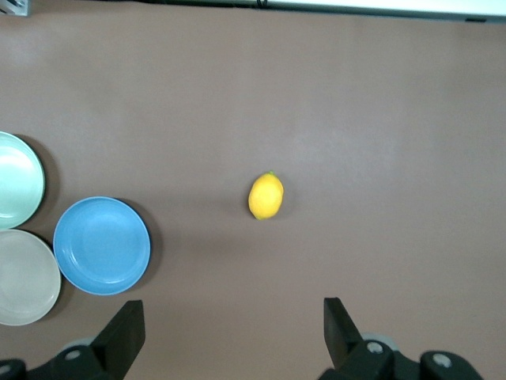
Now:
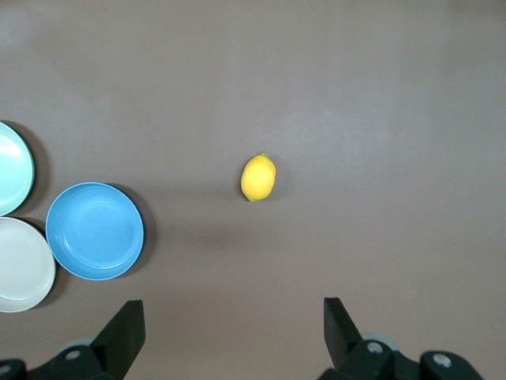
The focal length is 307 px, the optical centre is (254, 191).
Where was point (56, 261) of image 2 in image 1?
[62, 275]
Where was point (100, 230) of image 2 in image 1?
[107, 245]
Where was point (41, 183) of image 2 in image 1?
[51, 196]
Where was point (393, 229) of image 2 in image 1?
[399, 249]
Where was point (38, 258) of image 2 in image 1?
[44, 271]
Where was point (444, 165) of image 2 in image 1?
[451, 186]
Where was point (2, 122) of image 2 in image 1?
[16, 136]
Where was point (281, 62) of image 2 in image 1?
[290, 83]
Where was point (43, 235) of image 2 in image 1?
[51, 249]
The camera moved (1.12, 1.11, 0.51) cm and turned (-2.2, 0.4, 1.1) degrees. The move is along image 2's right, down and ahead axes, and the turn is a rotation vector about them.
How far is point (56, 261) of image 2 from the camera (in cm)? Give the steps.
In image 1: (62, 275)
Lens distortion: small
Corrected for the turn = (62, 275) rotated by (2.2, -0.4, -1.1) degrees = (62, 266)
Shift in x = 62 - 56 = 6 px, too small to triangulate
Depth by eye ≈ 64.0 cm
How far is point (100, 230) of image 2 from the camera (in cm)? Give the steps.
In image 1: (107, 245)
Lens distortion: small
Corrected for the turn = (107, 245) rotated by (2.2, -0.4, -1.1) degrees = (106, 236)
Shift in x = 106 - 100 = 6 px, too small to triangulate
Depth by eye ≈ 62.2 cm
